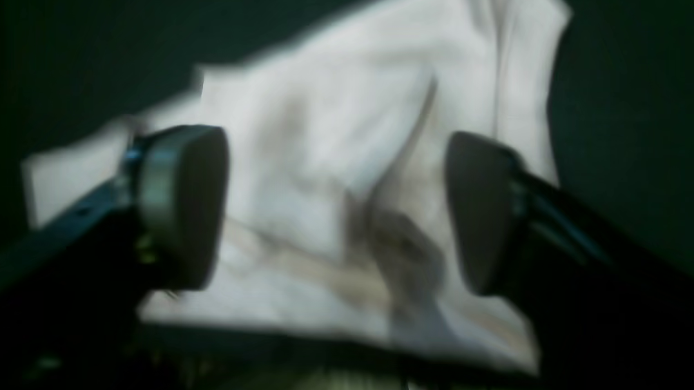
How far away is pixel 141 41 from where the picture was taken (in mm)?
326

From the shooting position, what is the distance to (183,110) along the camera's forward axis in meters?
0.301

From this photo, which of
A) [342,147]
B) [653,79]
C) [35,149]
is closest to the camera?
[653,79]

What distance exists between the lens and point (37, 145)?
0.418 metres

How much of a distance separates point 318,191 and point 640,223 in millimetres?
161

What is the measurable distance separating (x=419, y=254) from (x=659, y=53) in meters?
0.139

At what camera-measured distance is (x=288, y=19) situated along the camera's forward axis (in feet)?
0.826

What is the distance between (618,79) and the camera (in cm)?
16.9

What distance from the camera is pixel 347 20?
0.757ft

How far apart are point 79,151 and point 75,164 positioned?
0.015 metres

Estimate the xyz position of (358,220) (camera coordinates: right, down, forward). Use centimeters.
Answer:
(0.7, 1.5, 22.6)

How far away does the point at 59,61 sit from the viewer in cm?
39.4

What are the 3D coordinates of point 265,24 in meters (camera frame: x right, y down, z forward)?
(-0.057, -0.120, 0.261)

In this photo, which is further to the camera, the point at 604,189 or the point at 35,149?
the point at 35,149

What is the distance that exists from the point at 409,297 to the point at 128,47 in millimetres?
327

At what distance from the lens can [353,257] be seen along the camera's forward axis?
22.9cm

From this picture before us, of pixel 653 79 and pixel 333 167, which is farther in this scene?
pixel 333 167

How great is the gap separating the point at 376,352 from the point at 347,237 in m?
0.068

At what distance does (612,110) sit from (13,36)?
24.55 inches

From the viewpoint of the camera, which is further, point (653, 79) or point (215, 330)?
point (215, 330)

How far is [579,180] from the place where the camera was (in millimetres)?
175

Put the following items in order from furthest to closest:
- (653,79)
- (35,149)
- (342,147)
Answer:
(35,149), (342,147), (653,79)

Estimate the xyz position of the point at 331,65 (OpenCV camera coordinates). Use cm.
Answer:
(-1.0, -8.0, 23.1)
